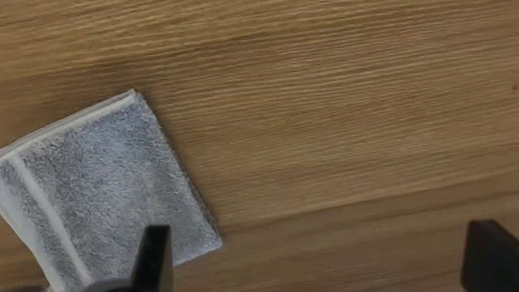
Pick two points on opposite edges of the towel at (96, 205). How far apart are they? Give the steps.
Real size ~ 16.0 cm
Opposite edges: (25, 244), (178, 162)
Size in the image = sqrt((178 - 25)**2 + (244 - 162)**2) = 174 px
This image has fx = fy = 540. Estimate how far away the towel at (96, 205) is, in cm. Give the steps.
Distance from the camera = focal length * real size / size in the image = 540 * 16.0 / 174 = 49.7 cm
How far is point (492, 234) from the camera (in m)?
0.146
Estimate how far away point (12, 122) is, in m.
0.479
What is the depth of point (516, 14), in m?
0.447
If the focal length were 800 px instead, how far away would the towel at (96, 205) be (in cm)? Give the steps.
Distance from the camera = focal length * real size / size in the image = 800 * 16.0 / 174 = 73.6 cm
